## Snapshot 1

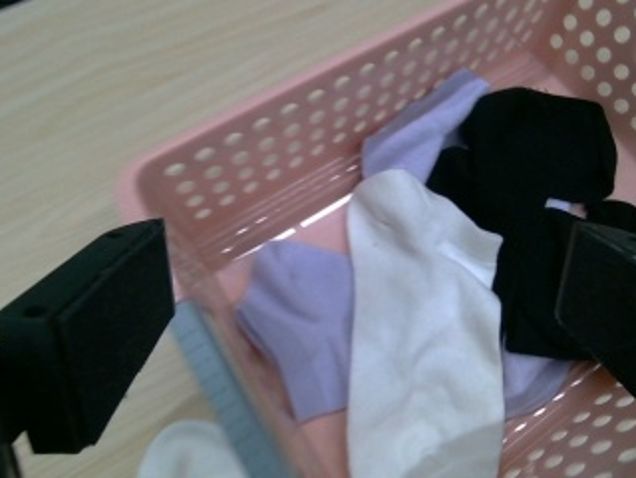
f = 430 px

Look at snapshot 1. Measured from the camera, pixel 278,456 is 5.9 in away.
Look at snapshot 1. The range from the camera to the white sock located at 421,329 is 8.8 in.
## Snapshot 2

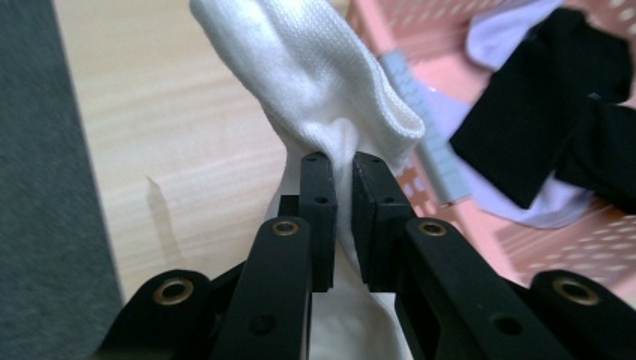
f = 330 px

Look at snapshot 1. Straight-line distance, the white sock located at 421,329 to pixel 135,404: 6.2 in.
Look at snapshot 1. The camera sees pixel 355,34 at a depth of 12.3 in.
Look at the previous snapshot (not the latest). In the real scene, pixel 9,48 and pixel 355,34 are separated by 9.6 in, point to point.
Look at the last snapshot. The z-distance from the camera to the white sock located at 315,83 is 4.3 in.
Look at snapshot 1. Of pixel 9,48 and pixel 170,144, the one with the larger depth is pixel 9,48.
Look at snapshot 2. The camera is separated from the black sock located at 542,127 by 9.4 in.
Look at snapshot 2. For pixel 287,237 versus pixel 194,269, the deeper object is pixel 194,269.
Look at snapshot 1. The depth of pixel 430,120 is 9.9 in.
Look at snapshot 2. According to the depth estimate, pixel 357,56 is 4.0 in from the camera.
